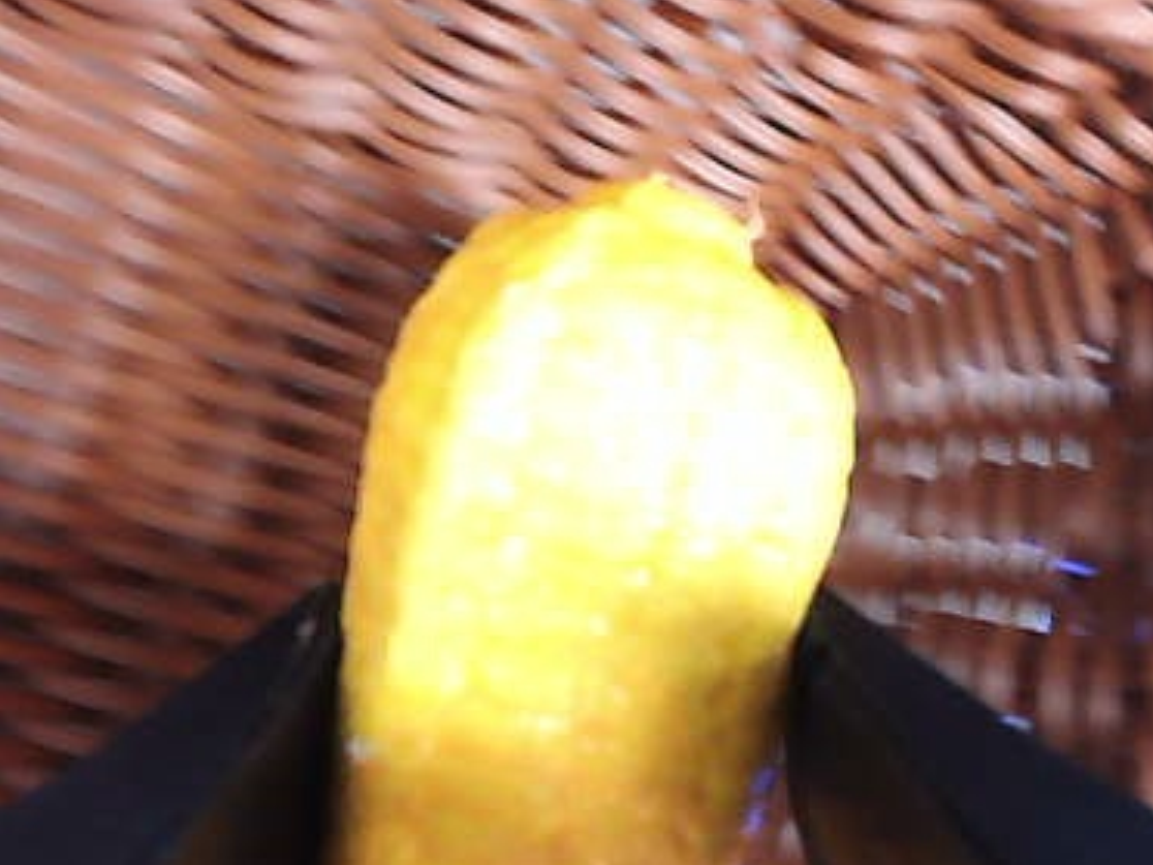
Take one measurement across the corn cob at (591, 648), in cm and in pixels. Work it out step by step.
Real size: about 3.9 cm
Edge pixels: (341, 608), (782, 679)
Size in the image = sqrt((782 - 341)^2 + (679 - 608)^2) = 447 px
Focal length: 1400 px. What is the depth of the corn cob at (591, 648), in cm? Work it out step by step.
Distance = focal length * real size / size in the image = 1400 * 3.9 / 447 = 12.2 cm
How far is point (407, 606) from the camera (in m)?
0.116
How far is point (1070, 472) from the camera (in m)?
0.198
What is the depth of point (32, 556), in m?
0.190
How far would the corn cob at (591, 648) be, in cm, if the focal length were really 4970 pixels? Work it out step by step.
Distance = focal length * real size / size in the image = 4970 * 3.9 / 447 = 43.4 cm
